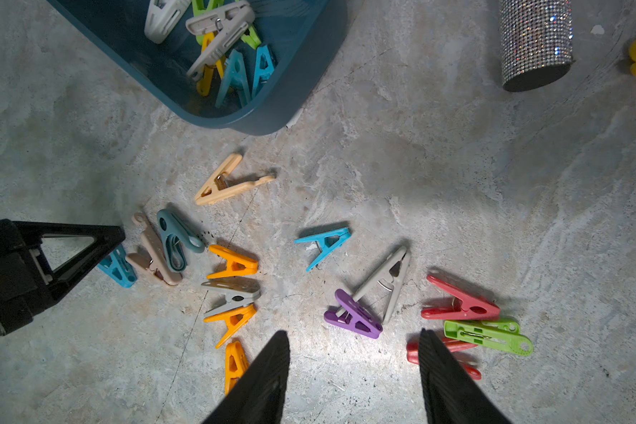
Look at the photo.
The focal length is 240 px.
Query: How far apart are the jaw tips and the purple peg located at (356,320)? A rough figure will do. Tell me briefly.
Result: roughly 107 millimetres
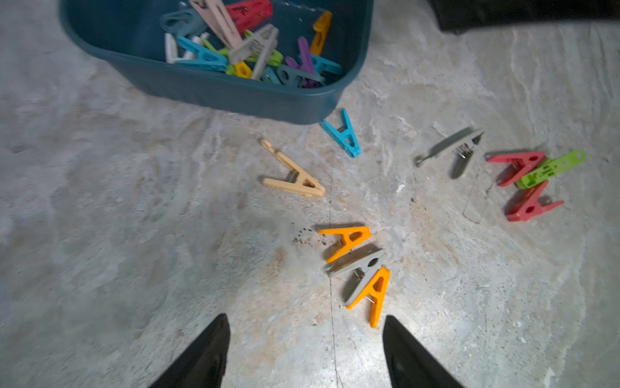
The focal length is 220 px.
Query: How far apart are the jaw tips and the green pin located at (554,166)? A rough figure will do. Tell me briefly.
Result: roughly 282 millimetres
